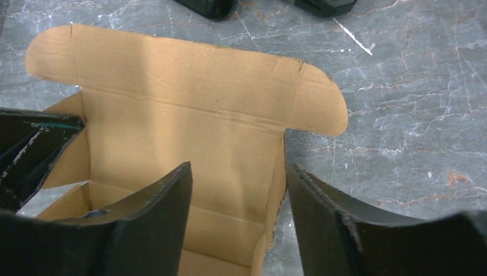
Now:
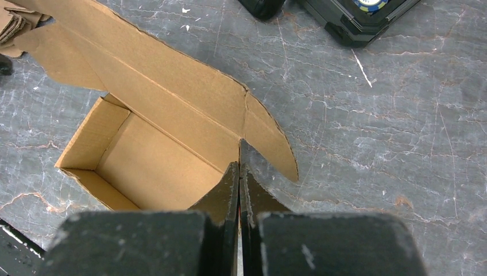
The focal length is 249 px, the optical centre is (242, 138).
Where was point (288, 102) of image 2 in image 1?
hidden
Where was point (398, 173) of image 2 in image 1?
[439, 145]
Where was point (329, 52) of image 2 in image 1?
[309, 30]
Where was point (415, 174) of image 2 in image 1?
[459, 140]
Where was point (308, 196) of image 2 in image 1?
hidden
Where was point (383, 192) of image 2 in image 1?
[429, 174]
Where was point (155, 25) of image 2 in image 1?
hidden
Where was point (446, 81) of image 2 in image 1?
[458, 18]
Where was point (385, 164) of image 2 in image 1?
[419, 140]
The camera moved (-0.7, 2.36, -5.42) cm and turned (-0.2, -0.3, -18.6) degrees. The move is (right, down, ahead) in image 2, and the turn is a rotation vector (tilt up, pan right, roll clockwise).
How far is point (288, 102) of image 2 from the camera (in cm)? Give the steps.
Match in image 1: hidden, so can't triangulate
Depth by eye: about 29.8 cm
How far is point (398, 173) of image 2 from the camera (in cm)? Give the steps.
Match in image 1: (439, 145)
Lens distortion: small
With the camera's turn undone = (439, 145) rotated by (0.2, 0.3, 18.6) degrees = (429, 207)
Shift in y = 207 - 173 = 34 px
Pixels from centre = 207 - 138 = 69 px
Depth = (focal length * move down - pixels from centre * move ahead) / shift = (249 * 2.36 - 69 * (-5.42)) / 34 = (587.64 - (-373.98)) / 34 = 961.62 / 34 = 28.3 cm
